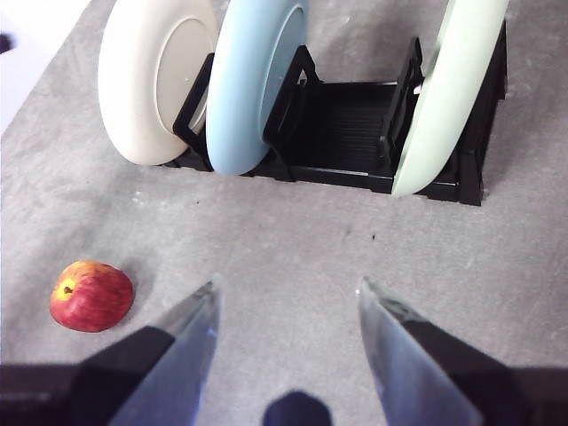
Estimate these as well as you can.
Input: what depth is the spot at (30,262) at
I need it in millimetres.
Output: around 553 millimetres
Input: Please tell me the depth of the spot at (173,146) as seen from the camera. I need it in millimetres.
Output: around 437 millimetres
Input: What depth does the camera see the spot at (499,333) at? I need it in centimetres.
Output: around 28.1 centimetres
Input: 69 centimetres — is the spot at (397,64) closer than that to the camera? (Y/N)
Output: Y
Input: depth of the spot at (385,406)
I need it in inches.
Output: around 4.3 inches
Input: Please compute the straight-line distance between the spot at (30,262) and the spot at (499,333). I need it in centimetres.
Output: around 57.3 centimetres
